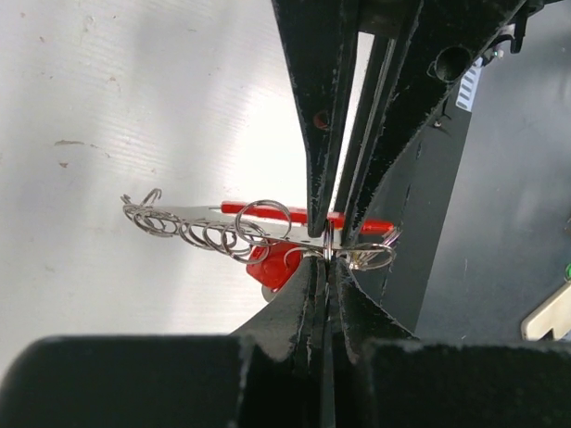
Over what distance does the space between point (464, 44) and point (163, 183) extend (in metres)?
0.289

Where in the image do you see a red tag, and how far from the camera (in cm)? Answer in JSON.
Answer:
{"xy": [272, 265], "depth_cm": 16.8}

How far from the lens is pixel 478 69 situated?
0.462 metres

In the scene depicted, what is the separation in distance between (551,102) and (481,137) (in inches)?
5.96

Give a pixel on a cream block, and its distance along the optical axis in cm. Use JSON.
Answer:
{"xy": [560, 309], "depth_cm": 59.2}

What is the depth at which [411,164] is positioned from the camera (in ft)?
1.440

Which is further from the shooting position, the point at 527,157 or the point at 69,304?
the point at 527,157

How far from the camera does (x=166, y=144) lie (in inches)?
13.27

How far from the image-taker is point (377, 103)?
108mm

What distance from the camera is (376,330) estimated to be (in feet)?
0.256

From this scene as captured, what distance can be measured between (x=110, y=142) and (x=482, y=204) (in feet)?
1.405

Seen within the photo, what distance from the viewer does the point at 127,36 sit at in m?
0.315

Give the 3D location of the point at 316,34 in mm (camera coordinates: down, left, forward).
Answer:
(-43, -8, 96)

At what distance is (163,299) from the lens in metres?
0.355

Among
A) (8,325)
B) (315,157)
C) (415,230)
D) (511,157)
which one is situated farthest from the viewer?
(511,157)

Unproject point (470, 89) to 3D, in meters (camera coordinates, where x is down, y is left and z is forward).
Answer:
(-0.150, -0.222, 0.460)

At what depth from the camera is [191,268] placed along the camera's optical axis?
1.182 ft

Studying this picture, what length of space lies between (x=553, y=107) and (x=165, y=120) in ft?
1.708

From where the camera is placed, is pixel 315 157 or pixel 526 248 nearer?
pixel 315 157
